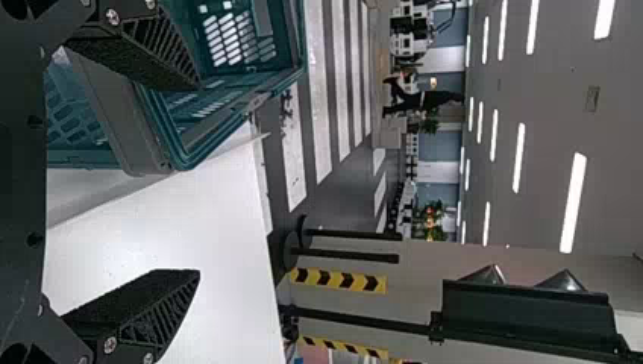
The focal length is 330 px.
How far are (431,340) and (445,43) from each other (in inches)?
561.06

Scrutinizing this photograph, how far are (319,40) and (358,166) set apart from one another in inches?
97.56

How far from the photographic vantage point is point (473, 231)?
10265mm

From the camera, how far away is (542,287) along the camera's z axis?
1.644 metres

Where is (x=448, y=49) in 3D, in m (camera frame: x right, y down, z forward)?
(5.208, -5.412, 13.473)

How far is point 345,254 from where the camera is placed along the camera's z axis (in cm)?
252.4

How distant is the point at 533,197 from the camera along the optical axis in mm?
5049

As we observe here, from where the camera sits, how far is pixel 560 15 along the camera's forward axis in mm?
4227

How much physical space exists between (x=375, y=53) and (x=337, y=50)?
300.6 cm

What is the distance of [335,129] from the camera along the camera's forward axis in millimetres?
4040

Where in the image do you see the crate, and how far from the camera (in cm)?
(125,132), 20.7 cm

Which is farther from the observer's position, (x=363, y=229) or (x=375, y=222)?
(x=375, y=222)

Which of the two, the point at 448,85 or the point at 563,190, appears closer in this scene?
the point at 563,190

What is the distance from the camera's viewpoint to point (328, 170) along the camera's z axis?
3760mm

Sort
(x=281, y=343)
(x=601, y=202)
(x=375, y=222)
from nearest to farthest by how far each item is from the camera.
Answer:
(x=281, y=343), (x=601, y=202), (x=375, y=222)

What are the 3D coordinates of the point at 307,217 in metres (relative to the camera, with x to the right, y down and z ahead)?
(-0.136, 0.348, 3.083)

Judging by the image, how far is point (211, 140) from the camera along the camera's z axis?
260 mm

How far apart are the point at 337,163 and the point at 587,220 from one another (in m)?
2.732
